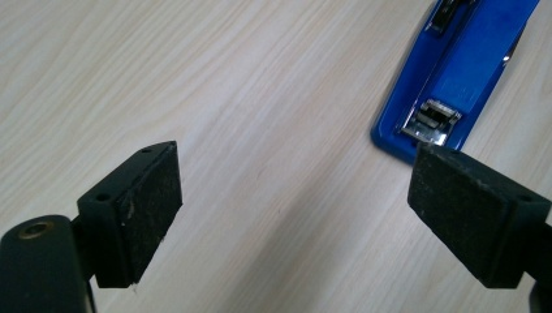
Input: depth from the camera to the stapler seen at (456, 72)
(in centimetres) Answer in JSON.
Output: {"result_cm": 14.6}
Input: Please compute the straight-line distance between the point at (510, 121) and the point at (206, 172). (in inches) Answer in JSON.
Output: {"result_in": 7.8}
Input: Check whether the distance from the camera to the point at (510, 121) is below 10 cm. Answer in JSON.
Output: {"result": false}
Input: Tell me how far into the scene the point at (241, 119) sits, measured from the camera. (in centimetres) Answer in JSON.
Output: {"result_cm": 18.7}
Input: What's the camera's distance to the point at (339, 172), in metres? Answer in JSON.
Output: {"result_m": 0.175}
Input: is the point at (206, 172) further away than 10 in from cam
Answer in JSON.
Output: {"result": false}
